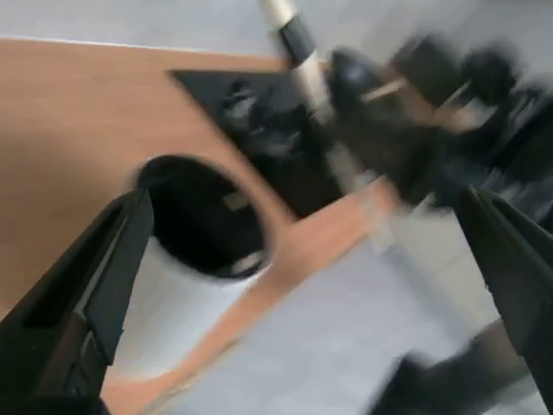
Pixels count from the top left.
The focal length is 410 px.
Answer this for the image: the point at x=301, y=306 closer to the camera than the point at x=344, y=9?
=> No.
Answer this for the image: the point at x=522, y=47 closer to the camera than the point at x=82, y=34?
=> No.
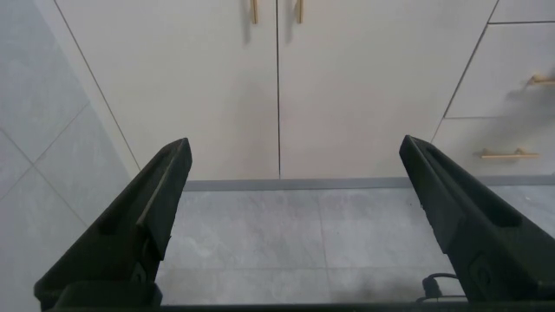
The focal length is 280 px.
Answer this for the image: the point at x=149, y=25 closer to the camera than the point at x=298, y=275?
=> Yes.
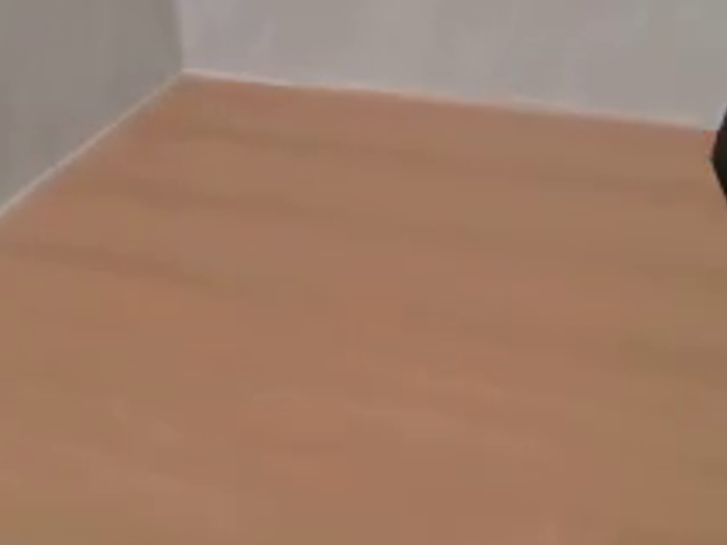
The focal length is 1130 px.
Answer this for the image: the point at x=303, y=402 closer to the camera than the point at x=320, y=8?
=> Yes.
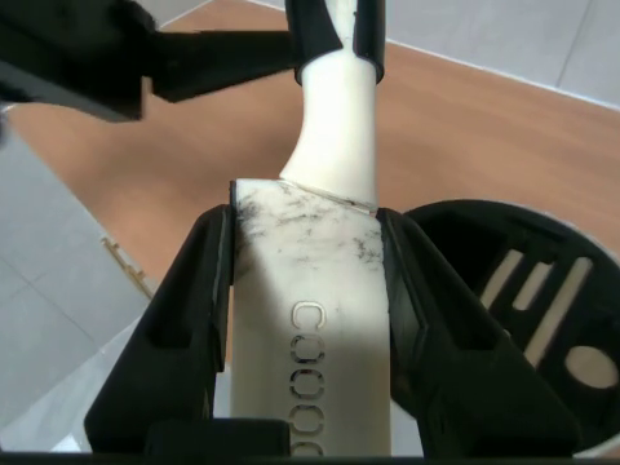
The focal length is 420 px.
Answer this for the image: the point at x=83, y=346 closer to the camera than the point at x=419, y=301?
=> No.
